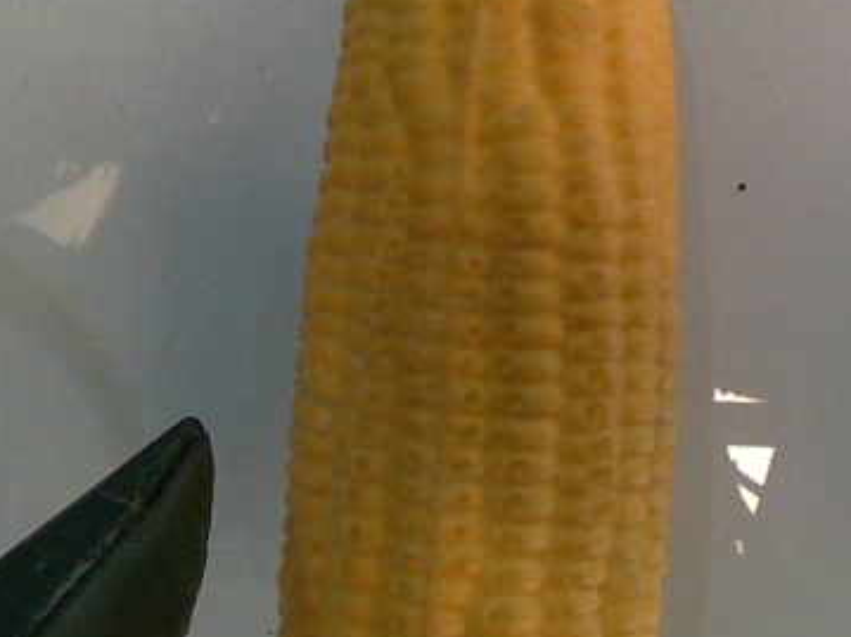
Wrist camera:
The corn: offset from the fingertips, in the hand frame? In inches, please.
left 0.4 in, up 0.6 in, forward 0.6 in
